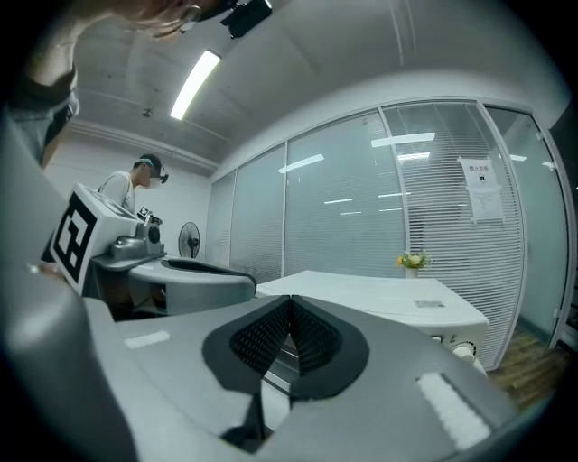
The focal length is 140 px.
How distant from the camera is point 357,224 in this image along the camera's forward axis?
39.91 inches

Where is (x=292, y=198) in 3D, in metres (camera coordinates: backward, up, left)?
(-1.421, 0.331, -0.018)

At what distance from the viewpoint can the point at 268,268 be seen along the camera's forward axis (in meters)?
1.530

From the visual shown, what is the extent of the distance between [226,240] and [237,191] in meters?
0.831

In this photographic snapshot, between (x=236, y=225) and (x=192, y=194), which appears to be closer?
(x=236, y=225)

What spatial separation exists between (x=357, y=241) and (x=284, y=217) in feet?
2.516

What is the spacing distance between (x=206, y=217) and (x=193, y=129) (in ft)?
6.313

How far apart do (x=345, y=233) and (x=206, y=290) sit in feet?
3.623

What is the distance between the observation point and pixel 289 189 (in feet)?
4.775

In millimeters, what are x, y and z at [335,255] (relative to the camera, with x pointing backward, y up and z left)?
(-1097, -222, -376)

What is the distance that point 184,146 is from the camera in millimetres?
2286

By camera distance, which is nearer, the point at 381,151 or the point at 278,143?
the point at 381,151

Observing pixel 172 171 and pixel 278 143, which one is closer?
pixel 278 143

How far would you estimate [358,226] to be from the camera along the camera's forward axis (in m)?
1.008

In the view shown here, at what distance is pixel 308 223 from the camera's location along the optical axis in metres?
1.278

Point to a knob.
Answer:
(465, 349)

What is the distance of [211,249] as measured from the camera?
8.213ft

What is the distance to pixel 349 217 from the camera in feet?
3.467
